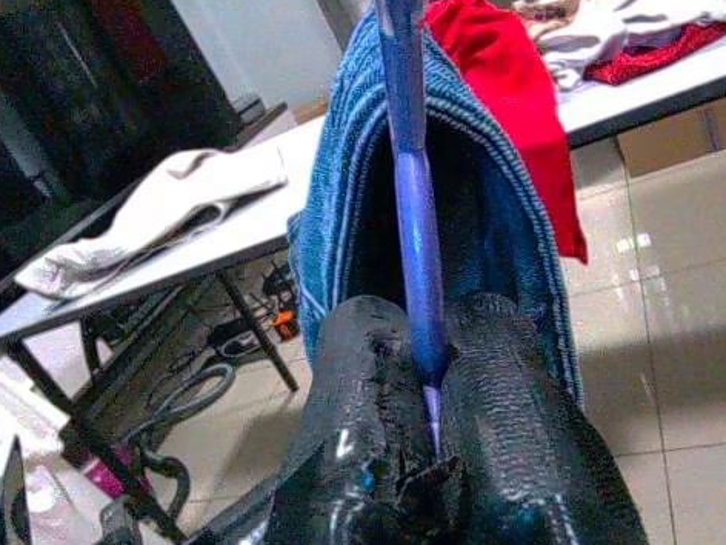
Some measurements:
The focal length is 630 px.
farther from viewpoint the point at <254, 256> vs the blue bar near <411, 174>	the point at <254, 256>
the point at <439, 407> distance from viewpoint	7.2 cm
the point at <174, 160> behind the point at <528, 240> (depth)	111.3 cm
